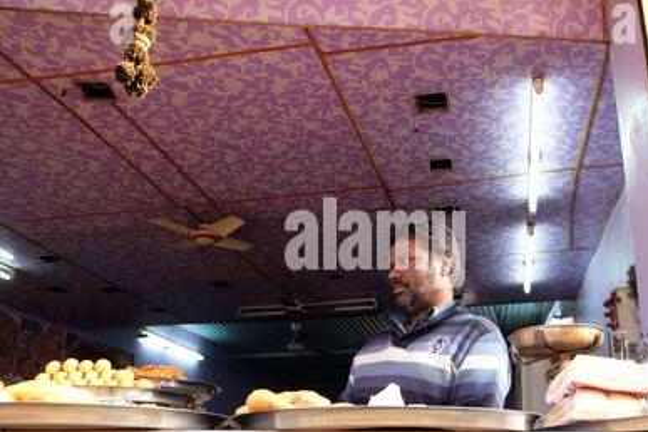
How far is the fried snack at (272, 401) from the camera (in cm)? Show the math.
Opposite edges: (245, 405), (291, 402)
True span ~ 8.4 cm
Span in pixels = sqrt((291 - 245)**2 + (405 - 402)**2) = 46 px
Focal length ~ 660 px
Distance from the camera = focal length * true span / span in pixels = 660 * 8.4 / 46 = 120.5 cm
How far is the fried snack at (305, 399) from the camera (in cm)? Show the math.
Opposite edges: (282, 399), (328, 399)
True span ~ 8.5 cm
Span in pixels = 328 - 282 = 46 px
Distance from the camera = focal length * true span / span in pixels = 660 * 8.5 / 46 = 122.0 cm
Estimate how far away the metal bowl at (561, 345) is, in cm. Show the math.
Opposite edges: (510, 348), (603, 331)
True span ~ 26.0 cm
Span in pixels = sqrt((603 - 510)**2 + (348 - 331)**2) = 95 px
Distance from the camera = focal length * true span / span in pixels = 660 * 26.0 / 95 = 180.6 cm
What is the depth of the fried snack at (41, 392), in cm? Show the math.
Opposite edges: (0, 390), (91, 393)
True span ~ 15.4 cm
Span in pixels = sqrt((91 - 0)**2 + (393 - 390)**2) = 91 px
Distance from the camera = focal length * true span / span in pixels = 660 * 15.4 / 91 = 111.7 cm
